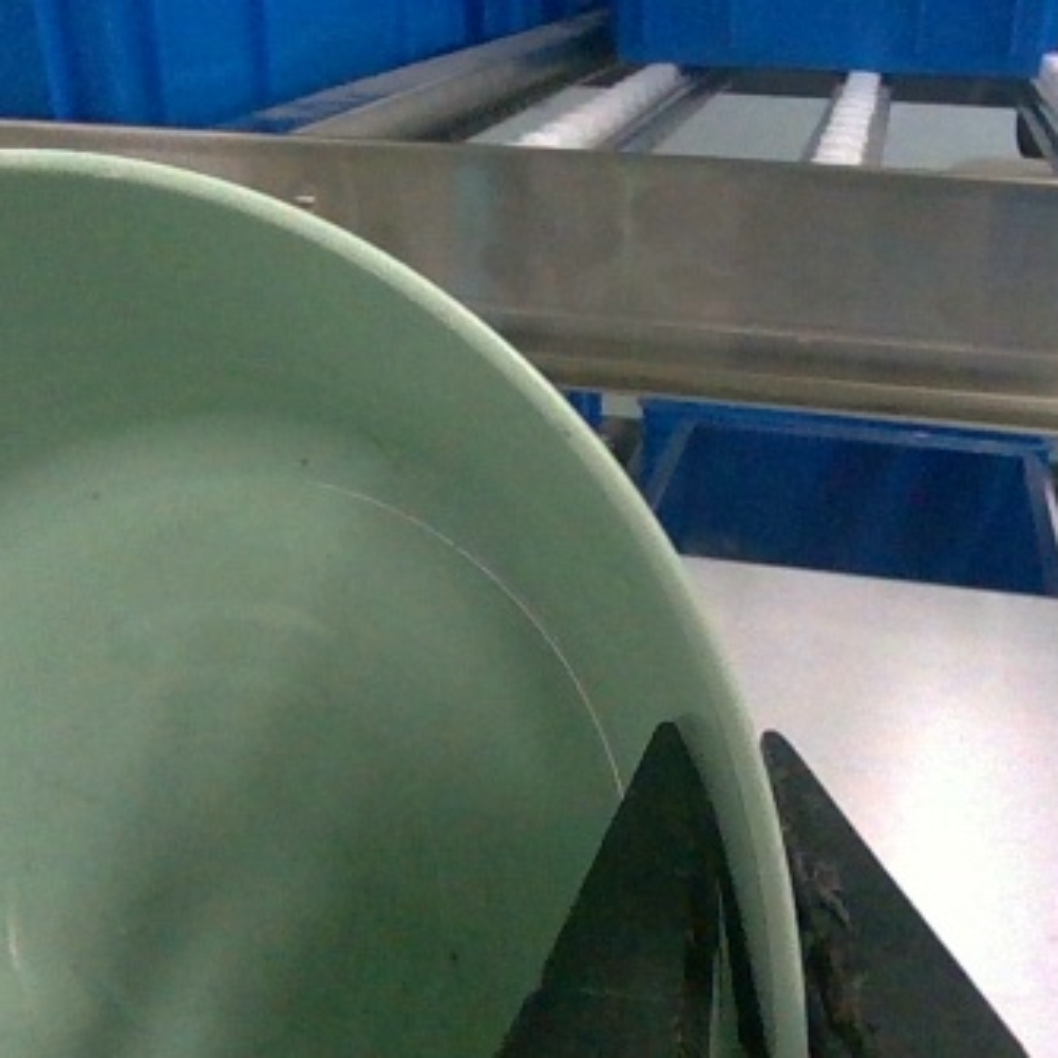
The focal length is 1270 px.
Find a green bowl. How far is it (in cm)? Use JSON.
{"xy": [131, 657], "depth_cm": 12.7}
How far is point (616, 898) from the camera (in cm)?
7.6
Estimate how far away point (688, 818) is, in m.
0.082
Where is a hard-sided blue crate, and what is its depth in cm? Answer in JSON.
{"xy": [993, 492], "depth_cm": 124.2}
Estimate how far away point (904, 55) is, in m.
0.939
